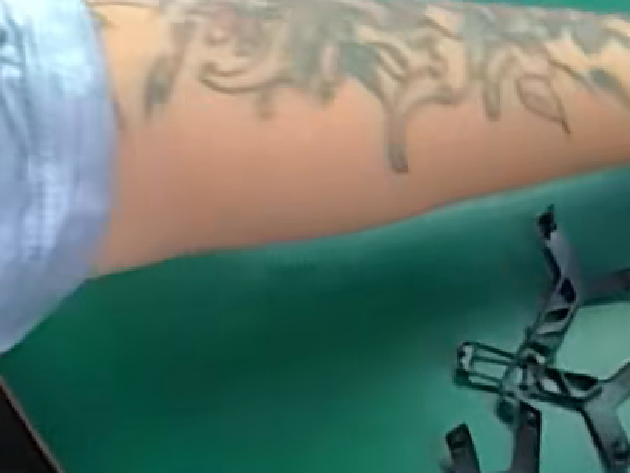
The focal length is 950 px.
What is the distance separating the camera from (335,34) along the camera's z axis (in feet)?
0.954

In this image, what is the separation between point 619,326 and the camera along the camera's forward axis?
1.193ft

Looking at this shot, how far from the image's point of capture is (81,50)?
0.273 m

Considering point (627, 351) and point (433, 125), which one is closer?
point (433, 125)

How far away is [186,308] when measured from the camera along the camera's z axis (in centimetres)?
40.9

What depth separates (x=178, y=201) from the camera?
0.996ft

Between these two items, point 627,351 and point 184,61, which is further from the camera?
point 627,351

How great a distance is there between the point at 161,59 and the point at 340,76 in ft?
0.171

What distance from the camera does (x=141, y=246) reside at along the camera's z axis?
12.57 inches

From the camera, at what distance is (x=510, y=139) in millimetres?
305

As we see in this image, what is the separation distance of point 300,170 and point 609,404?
15.5 cm

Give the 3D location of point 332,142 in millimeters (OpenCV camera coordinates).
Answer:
(6, -29, 291)

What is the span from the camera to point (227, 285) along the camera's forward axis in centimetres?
41.1

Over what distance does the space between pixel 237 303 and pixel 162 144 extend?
0.435 feet

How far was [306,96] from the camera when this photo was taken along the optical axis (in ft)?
0.936

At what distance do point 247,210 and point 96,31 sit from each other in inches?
2.83

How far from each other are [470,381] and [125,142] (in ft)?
0.543

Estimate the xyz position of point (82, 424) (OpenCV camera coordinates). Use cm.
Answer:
(-9.2, 7.5, 39.7)

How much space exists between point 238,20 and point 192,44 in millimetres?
17

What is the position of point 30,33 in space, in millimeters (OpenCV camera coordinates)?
(-77, -56, 271)
